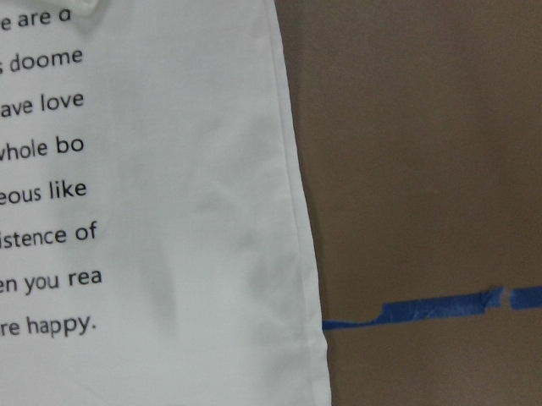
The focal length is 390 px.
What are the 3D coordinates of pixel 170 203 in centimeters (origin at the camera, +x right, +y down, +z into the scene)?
(-5.0, 0.1, 19.3)

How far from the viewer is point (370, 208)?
7.43 inches

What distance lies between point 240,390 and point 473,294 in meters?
0.121

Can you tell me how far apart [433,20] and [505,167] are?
3.08 inches

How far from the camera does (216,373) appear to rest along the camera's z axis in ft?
0.629

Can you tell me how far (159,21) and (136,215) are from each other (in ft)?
0.318

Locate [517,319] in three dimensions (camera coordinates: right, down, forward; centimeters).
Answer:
(11.6, 5.6, 18.4)

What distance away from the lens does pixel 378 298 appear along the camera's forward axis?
0.188 m

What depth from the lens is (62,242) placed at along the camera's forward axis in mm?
196

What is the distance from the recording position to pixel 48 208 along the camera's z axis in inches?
7.74

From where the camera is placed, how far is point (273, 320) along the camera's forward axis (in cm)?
18.9

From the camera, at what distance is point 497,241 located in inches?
7.28

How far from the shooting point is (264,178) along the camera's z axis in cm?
19.0

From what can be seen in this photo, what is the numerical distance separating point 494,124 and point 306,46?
9.7cm

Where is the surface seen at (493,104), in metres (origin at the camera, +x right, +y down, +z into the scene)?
(0.105, -0.046, 0.185)

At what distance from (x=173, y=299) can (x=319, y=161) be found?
0.099 m

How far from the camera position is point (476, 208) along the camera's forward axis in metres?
0.186

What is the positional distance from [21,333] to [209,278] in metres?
0.101
